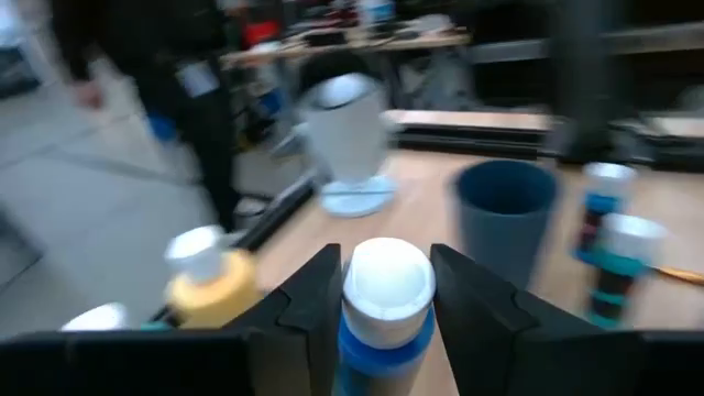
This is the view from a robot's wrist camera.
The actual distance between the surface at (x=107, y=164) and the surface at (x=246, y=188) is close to 163 centimeters.
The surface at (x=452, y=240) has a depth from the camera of 42 centimeters.
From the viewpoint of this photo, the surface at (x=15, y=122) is 471 centimeters away.
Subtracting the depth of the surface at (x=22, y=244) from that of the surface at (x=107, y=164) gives 111 centimeters.
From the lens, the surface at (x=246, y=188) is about 239 centimeters away.
